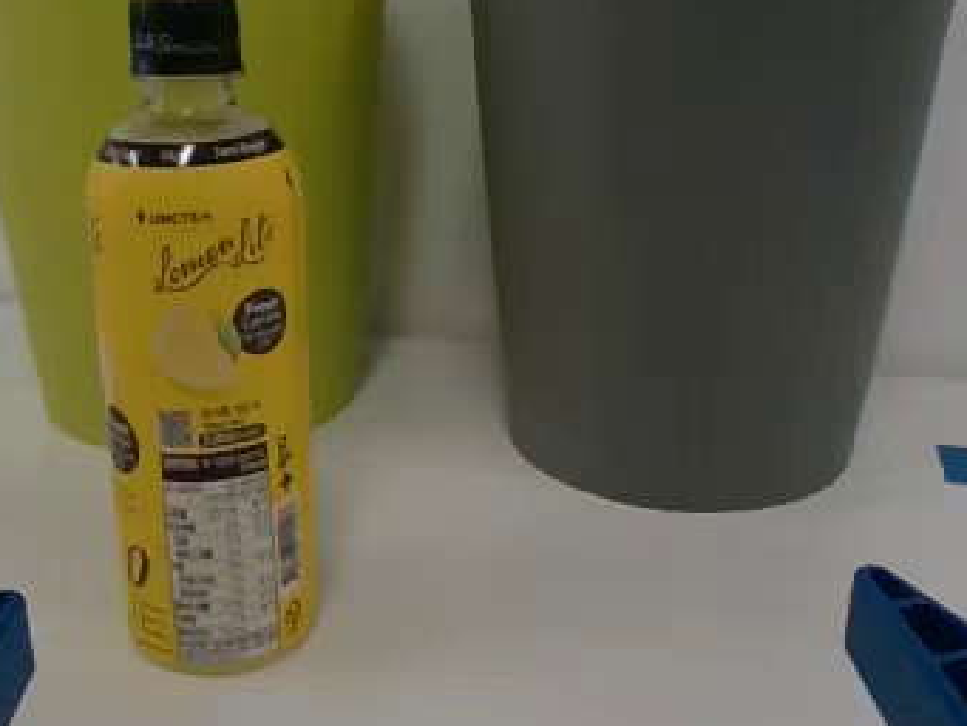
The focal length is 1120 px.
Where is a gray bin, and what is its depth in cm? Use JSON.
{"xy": [699, 208], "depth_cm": 40.3}
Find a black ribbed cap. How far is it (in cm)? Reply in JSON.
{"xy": [160, 38], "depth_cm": 30.3}
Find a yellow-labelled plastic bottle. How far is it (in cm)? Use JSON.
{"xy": [197, 233], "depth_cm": 30.5}
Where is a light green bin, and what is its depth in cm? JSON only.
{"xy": [46, 38], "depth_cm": 42.6}
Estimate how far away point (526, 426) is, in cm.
49.3
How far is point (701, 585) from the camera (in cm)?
40.3
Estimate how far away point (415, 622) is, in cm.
38.2
